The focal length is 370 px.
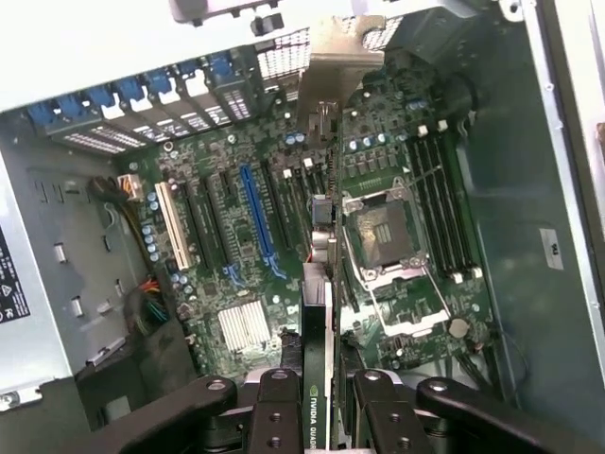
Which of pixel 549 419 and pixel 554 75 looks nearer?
pixel 554 75

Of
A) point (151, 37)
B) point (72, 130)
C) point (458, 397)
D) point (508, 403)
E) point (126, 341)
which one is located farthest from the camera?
point (508, 403)

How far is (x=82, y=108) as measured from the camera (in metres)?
0.248

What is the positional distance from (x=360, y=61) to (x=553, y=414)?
1.159ft

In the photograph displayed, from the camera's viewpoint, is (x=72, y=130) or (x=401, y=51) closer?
(x=72, y=130)

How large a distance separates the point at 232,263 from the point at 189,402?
11.02 inches

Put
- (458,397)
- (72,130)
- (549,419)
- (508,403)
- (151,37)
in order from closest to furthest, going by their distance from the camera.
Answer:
(458,397) → (151,37) → (72,130) → (549,419) → (508,403)

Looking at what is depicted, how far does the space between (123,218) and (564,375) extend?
15.66 inches

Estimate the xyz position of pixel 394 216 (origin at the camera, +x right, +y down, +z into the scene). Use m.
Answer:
(0.093, -0.015, 0.372)

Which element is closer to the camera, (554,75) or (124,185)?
(554,75)

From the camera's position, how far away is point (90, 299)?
269 millimetres

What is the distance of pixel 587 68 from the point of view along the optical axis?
0.216 m

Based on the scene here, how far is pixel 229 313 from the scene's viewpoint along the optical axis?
1.216 feet

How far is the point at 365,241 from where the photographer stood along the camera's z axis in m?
0.373

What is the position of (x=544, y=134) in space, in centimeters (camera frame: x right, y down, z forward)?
(15.2, -6.0, 23.0)

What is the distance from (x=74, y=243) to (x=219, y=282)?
0.461 feet

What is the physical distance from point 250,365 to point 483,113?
1.046 feet

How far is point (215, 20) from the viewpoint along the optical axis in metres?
0.377

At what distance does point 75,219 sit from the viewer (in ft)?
0.910

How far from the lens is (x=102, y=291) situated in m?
0.287

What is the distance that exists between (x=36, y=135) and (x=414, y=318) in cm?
36.0

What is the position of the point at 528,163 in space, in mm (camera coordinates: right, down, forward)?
(158, -47, 256)

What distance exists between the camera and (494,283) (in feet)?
1.197
